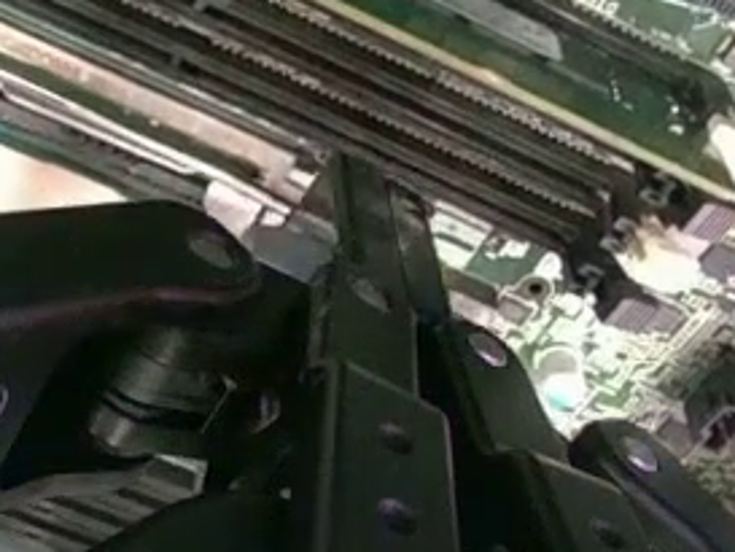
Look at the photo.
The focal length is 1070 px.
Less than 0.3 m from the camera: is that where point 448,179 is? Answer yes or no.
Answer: Yes.
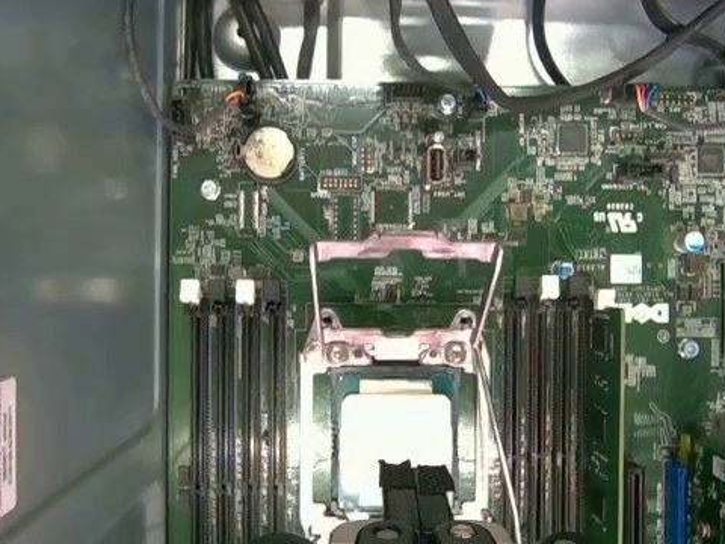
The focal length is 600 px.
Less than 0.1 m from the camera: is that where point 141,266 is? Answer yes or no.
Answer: No.
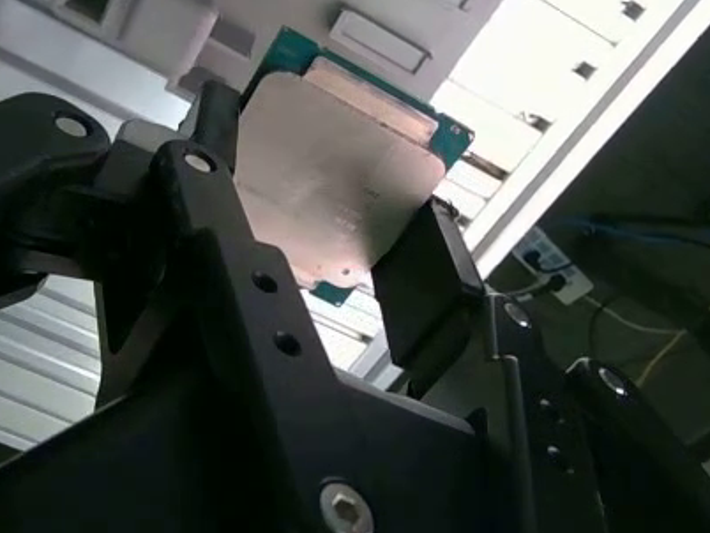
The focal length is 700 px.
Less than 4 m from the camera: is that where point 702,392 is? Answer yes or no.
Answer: Yes.
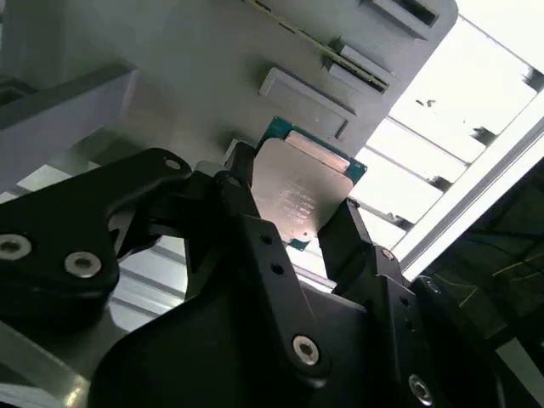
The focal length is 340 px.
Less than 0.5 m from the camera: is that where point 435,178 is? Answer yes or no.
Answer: Yes.
